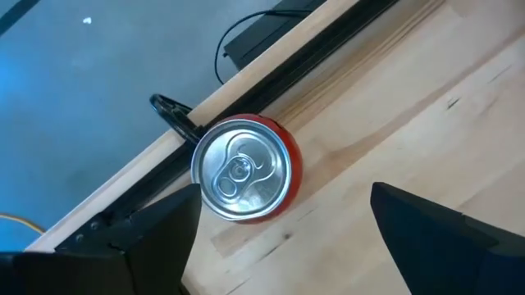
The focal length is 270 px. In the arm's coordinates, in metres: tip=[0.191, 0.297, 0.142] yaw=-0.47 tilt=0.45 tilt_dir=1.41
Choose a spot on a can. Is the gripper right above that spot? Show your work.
Can: pixel (247, 160)
Spot straight below the gripper: (292, 191)
Error right in the image ≈ -0.024 m
Error up in the image ≈ 0.016 m
Image right, in the arm's axes = (cos(yaw), sin(yaw)) = (cos(-0.47), sin(-0.47)) = (0.892, -0.453)
Image up, in the arm's axes = (-sin(yaw), cos(yaw)) = (0.453, 0.892)
Move = error right × image right + error up × image up = -0.024 × (0.892, -0.453) + 0.016 × (0.453, 0.892) = (-0.014, 0.025) m
Target = tip + move = (0.191, 0.297) + (-0.014, 0.025) = (0.177, 0.322) m
Distance to move = √((-0.014)² + 0.025²) = 0.029 m
Lined up (within 0.02 m)? 0.029 ≥ 0.02, so no
